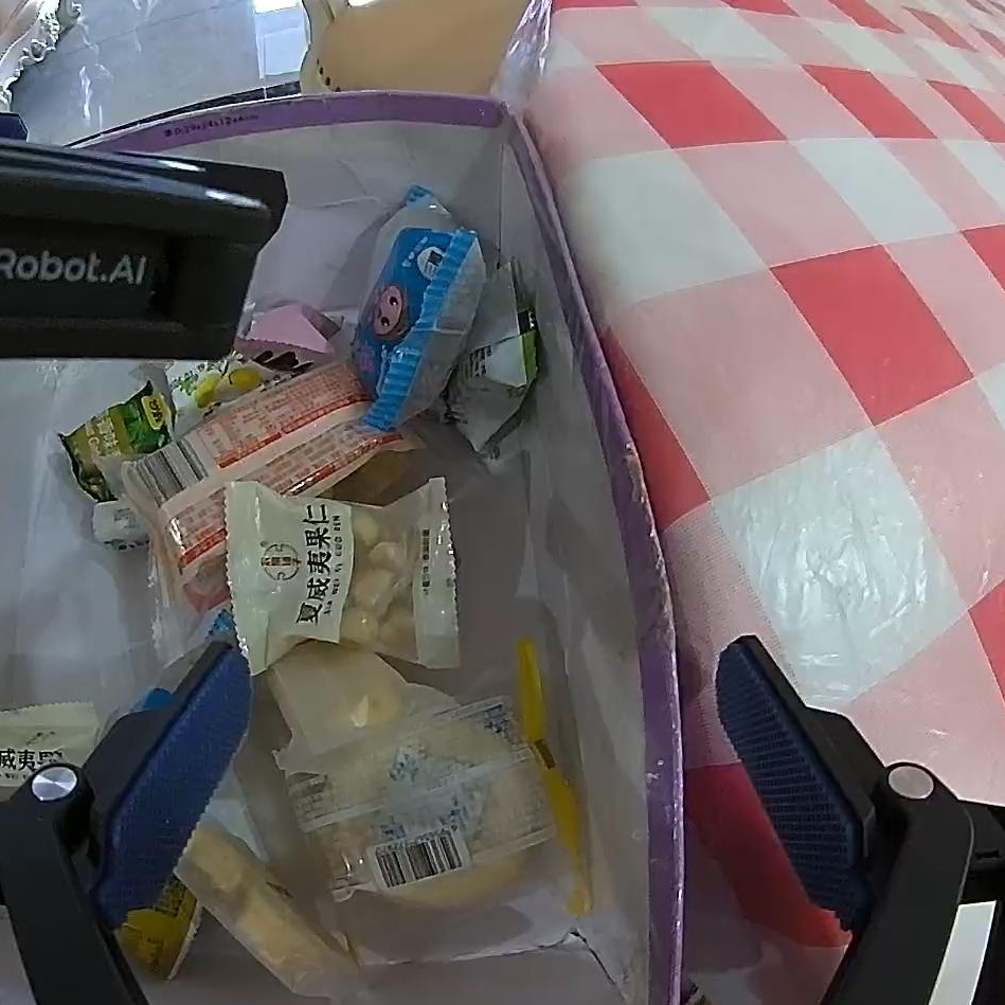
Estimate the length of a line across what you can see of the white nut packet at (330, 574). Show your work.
Real span: about 7.8 cm
Edges: (229, 578), (453, 570)
Span in pixels = sqrt((453 - 229)^2 + (578 - 570)^2) = 224 px
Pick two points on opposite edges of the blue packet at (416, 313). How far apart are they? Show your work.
Real span: about 3.9 cm
Edges: (367, 299), (469, 328)
Span in pixels = sqrt((469 - 367)^2 + (328 - 299)^2) = 106 px
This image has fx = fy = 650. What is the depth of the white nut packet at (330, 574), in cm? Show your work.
Depth = focal length * real span / span in pixels = 650 * 7.8 / 224 = 22.6 cm
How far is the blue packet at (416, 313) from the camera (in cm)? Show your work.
Depth = focal length * real span / span in pixels = 650 * 3.9 / 106 = 23.9 cm
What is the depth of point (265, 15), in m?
1.65
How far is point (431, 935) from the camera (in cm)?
19.6
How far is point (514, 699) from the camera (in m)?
0.22
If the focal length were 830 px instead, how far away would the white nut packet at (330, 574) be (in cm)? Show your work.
Depth = focal length * real span / span in pixels = 830 * 7.8 / 224 = 28.9 cm
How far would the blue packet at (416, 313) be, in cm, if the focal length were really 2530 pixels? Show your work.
Depth = focal length * real span / span in pixels = 2530 * 3.9 / 106 = 93.1 cm
